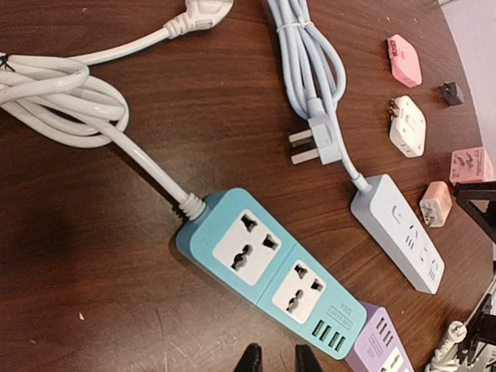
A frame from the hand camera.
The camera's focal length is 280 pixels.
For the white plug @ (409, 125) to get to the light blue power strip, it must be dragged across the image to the left.
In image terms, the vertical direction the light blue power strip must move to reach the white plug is up.
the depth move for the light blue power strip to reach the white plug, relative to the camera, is farther
